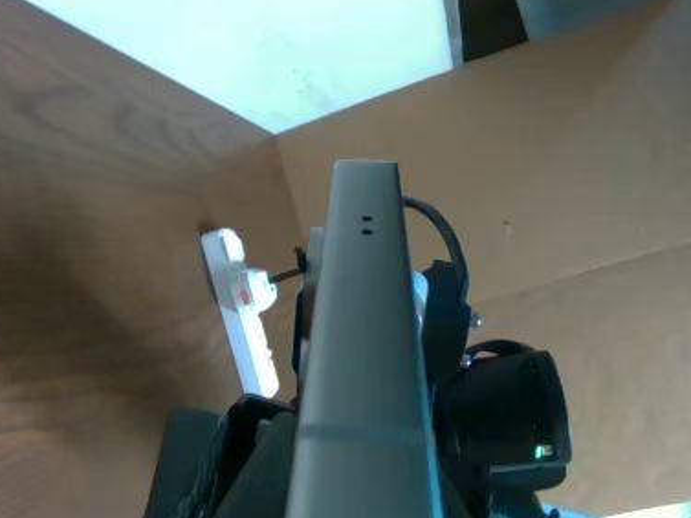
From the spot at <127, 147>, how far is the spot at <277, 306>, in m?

0.367 m

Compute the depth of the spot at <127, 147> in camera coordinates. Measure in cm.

60.0 cm

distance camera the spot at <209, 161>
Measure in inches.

31.4 in

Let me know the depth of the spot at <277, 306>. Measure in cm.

89.3 cm

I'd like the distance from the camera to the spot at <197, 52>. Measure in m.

0.689 m

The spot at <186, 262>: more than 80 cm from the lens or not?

No

